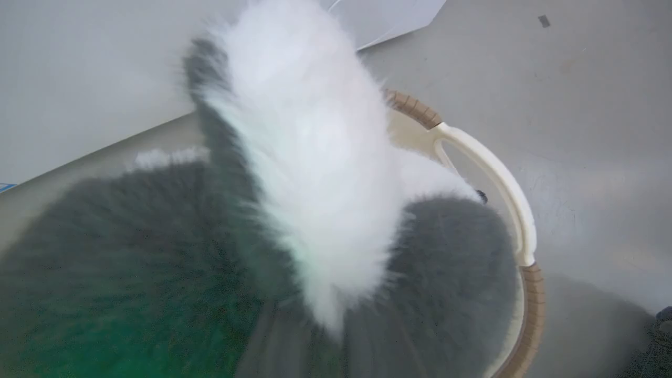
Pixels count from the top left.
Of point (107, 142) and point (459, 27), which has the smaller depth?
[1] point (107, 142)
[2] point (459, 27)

[1]

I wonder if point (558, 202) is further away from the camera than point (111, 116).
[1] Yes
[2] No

[1]

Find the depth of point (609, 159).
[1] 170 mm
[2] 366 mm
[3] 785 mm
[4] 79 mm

[2]

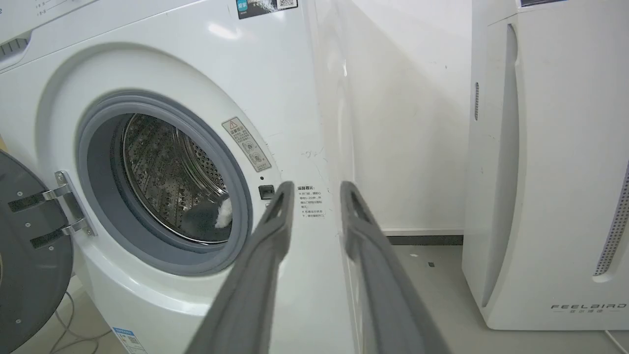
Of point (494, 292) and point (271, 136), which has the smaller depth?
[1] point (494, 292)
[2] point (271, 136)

[2]

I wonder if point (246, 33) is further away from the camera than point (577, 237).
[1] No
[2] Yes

[1]

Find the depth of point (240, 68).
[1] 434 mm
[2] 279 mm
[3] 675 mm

[2]

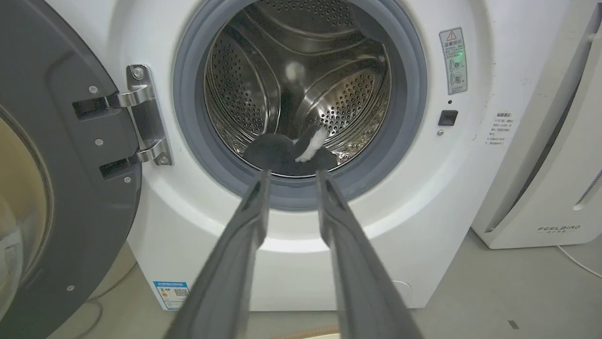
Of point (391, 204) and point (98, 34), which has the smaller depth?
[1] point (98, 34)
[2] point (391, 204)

[1]

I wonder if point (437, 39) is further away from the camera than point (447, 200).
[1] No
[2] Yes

[1]

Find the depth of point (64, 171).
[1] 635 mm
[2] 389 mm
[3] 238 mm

[3]

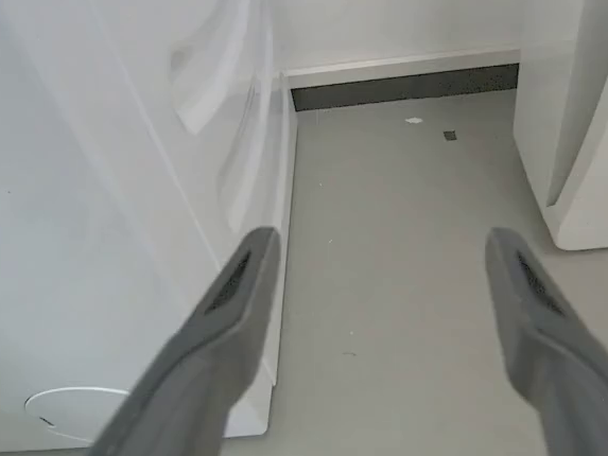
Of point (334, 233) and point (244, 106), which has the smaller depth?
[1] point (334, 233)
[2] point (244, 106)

[2]

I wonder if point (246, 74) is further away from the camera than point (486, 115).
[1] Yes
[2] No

[2]

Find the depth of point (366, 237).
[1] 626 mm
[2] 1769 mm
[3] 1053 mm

[1]

